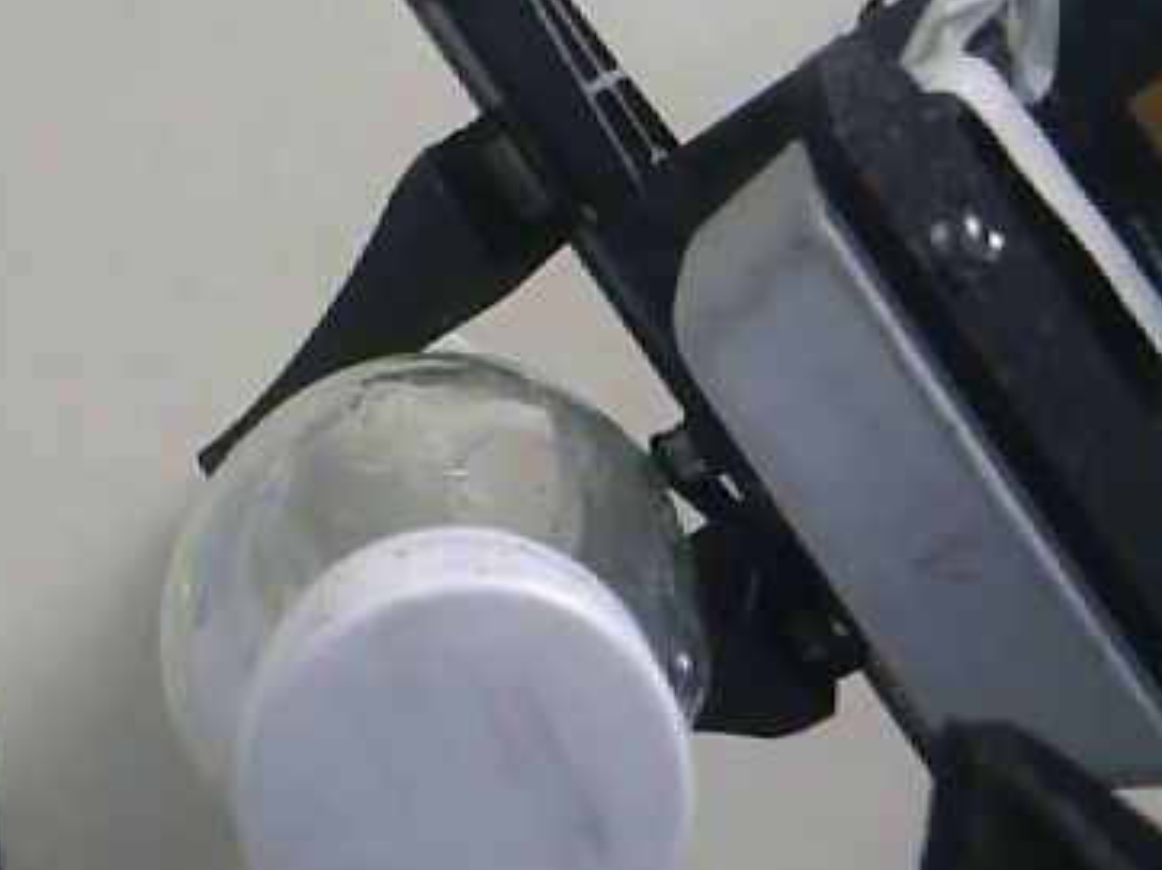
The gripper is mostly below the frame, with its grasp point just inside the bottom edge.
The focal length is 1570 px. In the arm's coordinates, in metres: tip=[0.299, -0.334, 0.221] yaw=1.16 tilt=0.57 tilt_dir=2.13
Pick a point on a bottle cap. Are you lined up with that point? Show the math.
Bottle cap: pixel (463, 807)
Going straight down, the gripper lands at: (480, 830)
Offset right in the picture: about -0.001 m
Offset up in the picture: about 0.002 m
Picture right, in the arm's axes = (cos(yaw), sin(yaw)) = (cos(1.16), sin(1.16)) = (0.399, 0.917)
Picture up, in the arm's axes = (-sin(yaw), cos(yaw)) = (-0.917, 0.399)
Move = offset right * picture right + offset up * picture up = -0.001 * (0.399, 0.917) + 0.002 * (-0.917, 0.399) = (-0.002, 0.000) m
Target = tip + move = (0.299, -0.334) + (-0.002, 0.000) = (0.297, -0.334) m
Length of the move = sqrt((-0.002)^2 + 0.000^2) = 0.002 m
Lined up (within 0.02 m)? 0.002 < 0.02, so yes
